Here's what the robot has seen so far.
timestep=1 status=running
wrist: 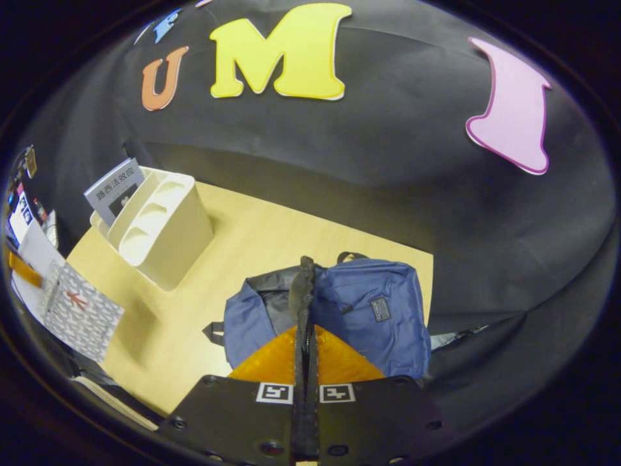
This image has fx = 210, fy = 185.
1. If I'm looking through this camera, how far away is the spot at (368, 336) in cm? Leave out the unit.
32.3
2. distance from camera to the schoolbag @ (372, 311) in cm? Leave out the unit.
35.0
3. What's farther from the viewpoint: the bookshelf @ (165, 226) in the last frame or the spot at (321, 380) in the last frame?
bookshelf @ (165, 226) in the last frame
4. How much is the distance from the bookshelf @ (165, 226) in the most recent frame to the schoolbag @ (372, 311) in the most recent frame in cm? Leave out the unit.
43.0
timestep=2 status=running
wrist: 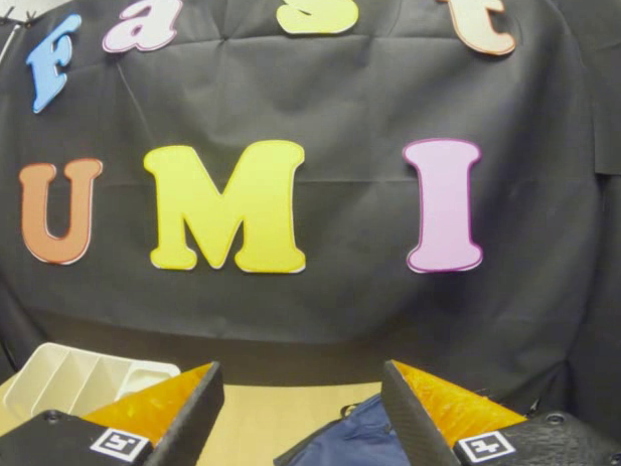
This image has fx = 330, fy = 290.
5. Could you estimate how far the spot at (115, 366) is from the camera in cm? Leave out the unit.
53.1
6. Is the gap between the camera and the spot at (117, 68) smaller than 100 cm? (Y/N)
Y
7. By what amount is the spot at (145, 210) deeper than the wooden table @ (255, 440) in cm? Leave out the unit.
15.9
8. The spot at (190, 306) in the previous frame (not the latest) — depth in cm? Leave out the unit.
40.0
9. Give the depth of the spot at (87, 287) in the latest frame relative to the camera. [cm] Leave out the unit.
72.7
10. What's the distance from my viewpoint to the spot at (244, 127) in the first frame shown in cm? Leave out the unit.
44.7
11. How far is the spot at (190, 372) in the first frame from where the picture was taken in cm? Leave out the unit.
29.6
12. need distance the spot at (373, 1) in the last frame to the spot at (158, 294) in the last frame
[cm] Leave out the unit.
96.3
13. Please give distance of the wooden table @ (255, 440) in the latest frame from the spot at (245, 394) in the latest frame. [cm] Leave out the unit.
18.2
